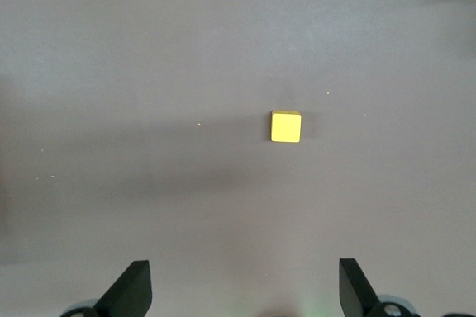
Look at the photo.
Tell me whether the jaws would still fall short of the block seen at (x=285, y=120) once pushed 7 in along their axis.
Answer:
Yes
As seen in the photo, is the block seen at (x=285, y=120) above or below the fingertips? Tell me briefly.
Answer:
The block seen at (x=285, y=120) appears above the fingertips in the photo.
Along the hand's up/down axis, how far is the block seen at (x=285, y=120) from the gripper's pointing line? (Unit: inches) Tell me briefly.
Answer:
2.5 in up.
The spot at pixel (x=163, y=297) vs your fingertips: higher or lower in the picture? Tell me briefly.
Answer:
In the picture, the spot at pixel (x=163, y=297) appears lower than the fingertips.
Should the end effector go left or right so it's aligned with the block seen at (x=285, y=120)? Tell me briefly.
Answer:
It's right for the block seen at (x=285, y=120).
